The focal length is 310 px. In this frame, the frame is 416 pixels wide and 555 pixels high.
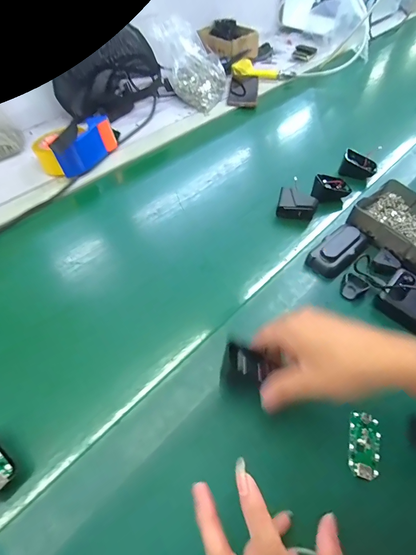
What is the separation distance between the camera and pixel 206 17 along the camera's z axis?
3.658 ft

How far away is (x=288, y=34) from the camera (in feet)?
3.711

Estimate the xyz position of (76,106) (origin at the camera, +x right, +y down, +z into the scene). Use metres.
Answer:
(-0.317, -0.411, 0.745)

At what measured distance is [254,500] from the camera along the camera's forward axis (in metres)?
0.212

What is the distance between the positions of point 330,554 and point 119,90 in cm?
98.7

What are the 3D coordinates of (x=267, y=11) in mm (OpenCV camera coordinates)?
(210, -944, 1098)

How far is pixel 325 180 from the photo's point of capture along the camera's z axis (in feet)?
1.824

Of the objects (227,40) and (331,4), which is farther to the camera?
(331,4)

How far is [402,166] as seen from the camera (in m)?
0.642

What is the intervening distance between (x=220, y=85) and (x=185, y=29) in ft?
0.555

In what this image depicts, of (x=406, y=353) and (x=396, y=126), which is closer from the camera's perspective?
(x=406, y=353)

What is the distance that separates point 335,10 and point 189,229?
1.028 metres

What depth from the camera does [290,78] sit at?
91.2 cm

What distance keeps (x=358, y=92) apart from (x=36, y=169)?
41.40 inches

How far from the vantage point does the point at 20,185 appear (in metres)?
0.629

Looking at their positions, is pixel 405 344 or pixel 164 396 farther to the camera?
pixel 164 396

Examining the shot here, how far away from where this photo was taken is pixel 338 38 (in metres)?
1.025

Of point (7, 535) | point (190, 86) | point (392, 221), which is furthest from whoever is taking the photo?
point (190, 86)

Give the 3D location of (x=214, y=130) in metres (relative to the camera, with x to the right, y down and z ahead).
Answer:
(0.016, -0.369, 0.775)

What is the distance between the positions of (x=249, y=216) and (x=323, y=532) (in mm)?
429

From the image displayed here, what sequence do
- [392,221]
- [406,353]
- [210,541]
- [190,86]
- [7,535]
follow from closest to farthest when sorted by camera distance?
[210,541]
[406,353]
[7,535]
[392,221]
[190,86]

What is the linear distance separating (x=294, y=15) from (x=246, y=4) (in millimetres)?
234

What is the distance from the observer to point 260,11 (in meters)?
1.097
